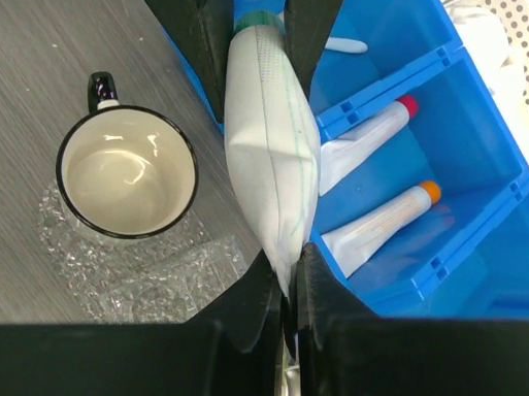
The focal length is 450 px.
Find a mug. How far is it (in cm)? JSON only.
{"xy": [128, 174], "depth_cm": 38.0}
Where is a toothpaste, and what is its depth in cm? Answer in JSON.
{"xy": [353, 241], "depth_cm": 45.2}
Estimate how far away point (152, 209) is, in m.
0.383
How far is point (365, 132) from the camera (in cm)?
47.0
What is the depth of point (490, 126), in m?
0.456
